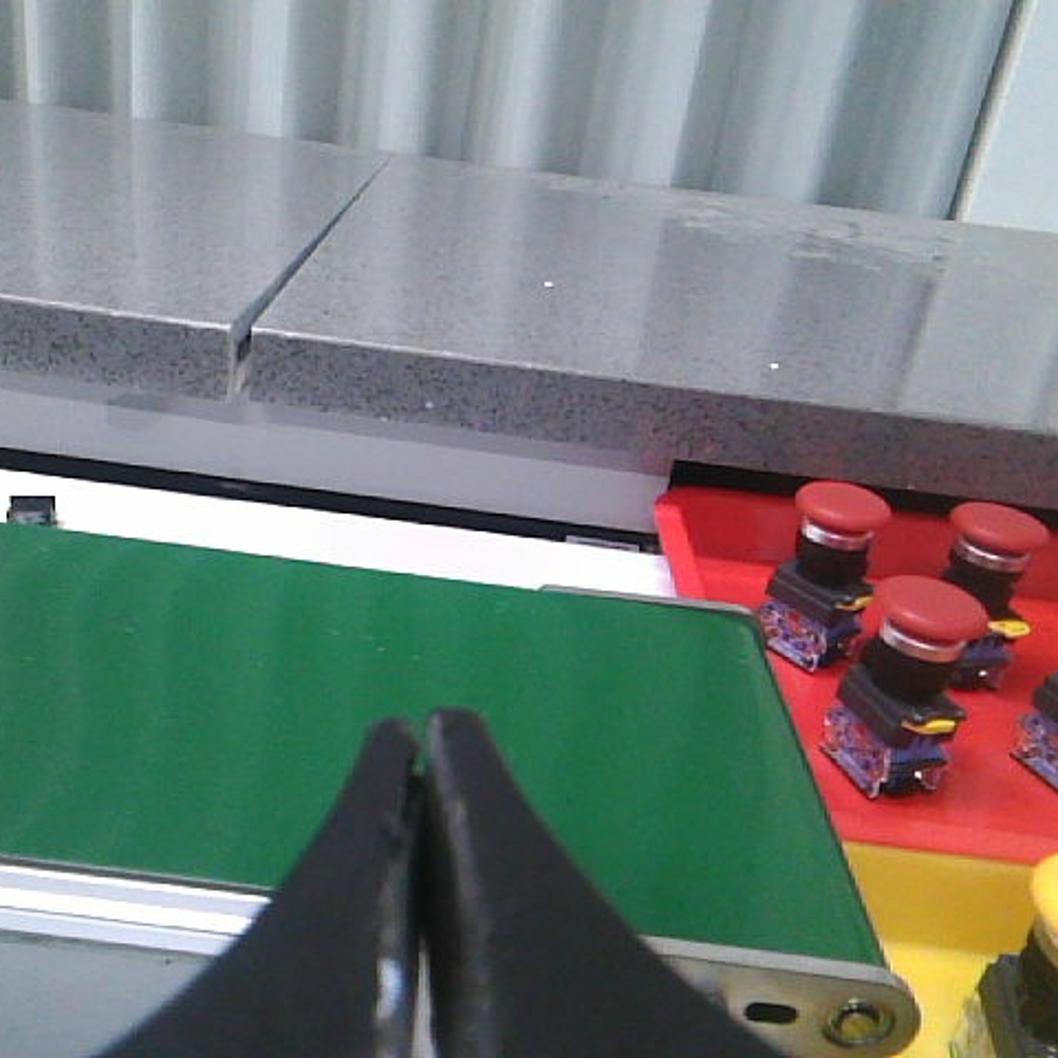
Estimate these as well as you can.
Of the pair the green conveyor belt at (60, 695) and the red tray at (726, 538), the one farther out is the red tray.
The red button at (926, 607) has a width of 0.035 m.
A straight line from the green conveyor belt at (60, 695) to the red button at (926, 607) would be 0.287 m long.
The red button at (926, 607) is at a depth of 0.380 m.
